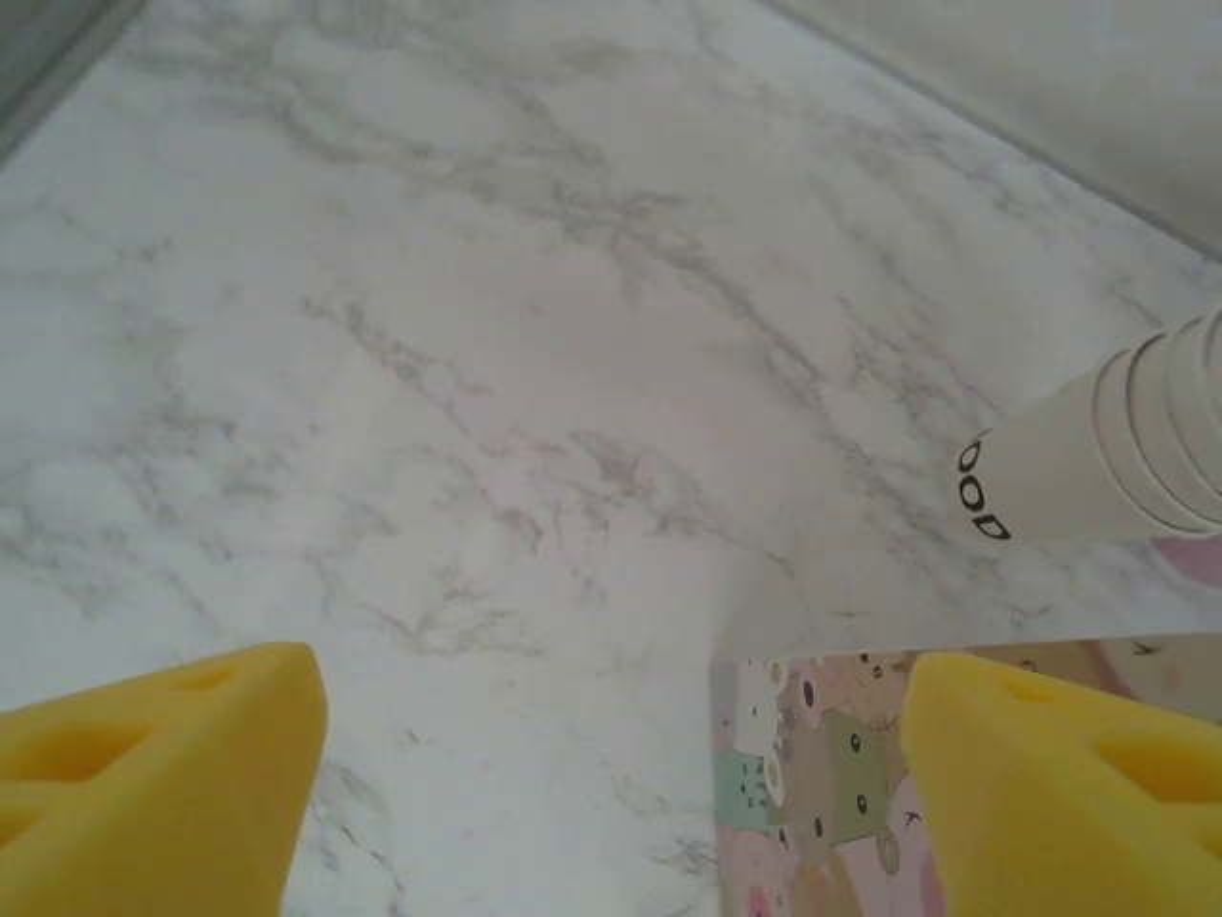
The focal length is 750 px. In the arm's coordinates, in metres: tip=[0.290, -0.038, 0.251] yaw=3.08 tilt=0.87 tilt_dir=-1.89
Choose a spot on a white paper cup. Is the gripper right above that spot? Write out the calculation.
White paper cup: at (1033, 482)
Going straight down, the gripper lands at: (452, 696)
Error right in the image ≈ 0.253 m
Error up in the image ≈ 0.099 m
Image right, in the arm's axes = (cos(yaw), sin(yaw)) = (cos(3.08), sin(3.08)) = (-0.998, 0.062)
Image up, in the arm's axes = (-sin(yaw), cos(yaw)) = (-0.062, -0.998)
Move = error right * image right + error up * image up = 0.253 * (-0.998, 0.062) + 0.099 * (-0.062, -0.998) = (-0.259, -0.083) m
Goal = tip + move = (0.290, -0.038) + (-0.259, -0.083) = (0.031, -0.121) m
Distance to move = sqrt((-0.259)^2 + (-0.083)^2) = 0.272 m
Lined up (within 0.02 m)? 0.272 >= 0.02, so no
